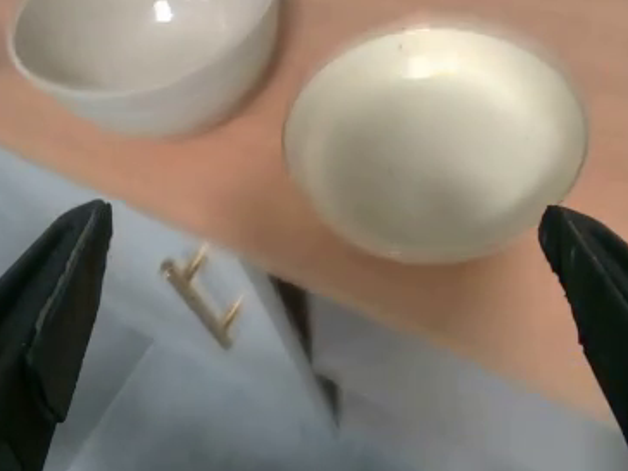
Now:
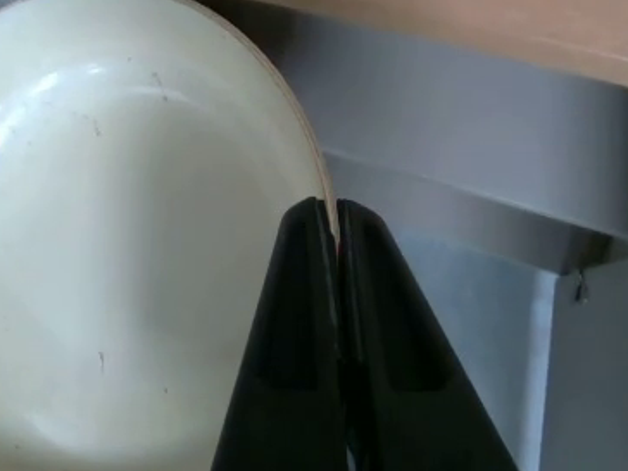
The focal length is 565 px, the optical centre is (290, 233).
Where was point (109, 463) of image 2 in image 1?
out of view
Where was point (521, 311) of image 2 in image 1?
out of view
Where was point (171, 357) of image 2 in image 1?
out of view
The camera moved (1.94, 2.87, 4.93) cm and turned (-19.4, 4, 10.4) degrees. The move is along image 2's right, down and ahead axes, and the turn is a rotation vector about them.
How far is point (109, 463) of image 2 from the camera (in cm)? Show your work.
Match in image 1: out of view, so can't triangulate
Depth by eye ~ 16.1 cm
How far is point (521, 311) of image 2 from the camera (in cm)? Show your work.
Match in image 1: out of view, so can't triangulate
Depth by eye ~ 85.7 cm
